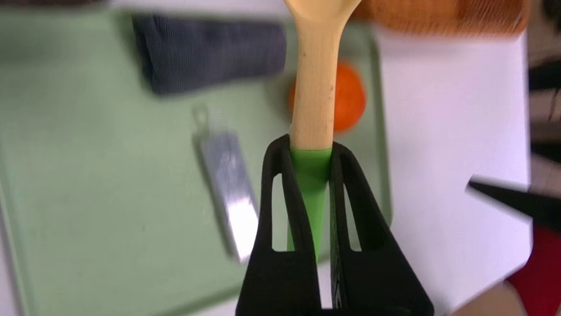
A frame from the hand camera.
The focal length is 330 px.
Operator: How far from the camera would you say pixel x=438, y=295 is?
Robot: Maybe 19.5 inches.
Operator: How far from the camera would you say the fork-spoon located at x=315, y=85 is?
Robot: Maybe 4.0 inches.
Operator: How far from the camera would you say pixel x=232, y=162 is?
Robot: Maybe 12.2 inches.
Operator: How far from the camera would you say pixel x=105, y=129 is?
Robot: Maybe 10.6 inches.
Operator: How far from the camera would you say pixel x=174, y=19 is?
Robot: Maybe 9.7 inches.
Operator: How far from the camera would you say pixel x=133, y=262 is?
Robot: Maybe 11.1 inches.
